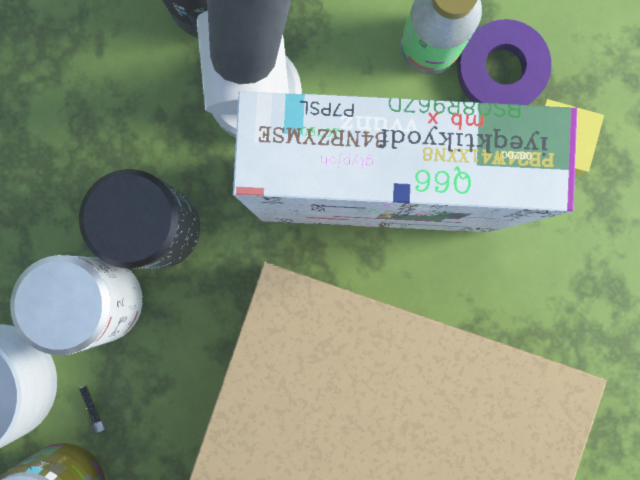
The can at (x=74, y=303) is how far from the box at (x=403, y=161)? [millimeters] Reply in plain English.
Roughly 255 mm.
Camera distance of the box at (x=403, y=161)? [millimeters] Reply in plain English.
It's 491 mm away.
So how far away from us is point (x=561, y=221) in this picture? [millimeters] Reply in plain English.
About 742 mm from the camera.
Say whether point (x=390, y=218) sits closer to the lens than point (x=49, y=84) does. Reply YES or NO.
YES.
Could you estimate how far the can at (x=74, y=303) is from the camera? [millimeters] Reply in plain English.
The camera is 618 mm from the can at (x=74, y=303).
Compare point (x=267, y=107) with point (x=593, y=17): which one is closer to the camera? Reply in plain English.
Closer: point (x=267, y=107)
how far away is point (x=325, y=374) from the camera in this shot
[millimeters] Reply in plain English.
The depth is 649 mm.
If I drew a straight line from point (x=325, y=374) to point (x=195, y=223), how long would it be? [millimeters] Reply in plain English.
Just about 156 mm.
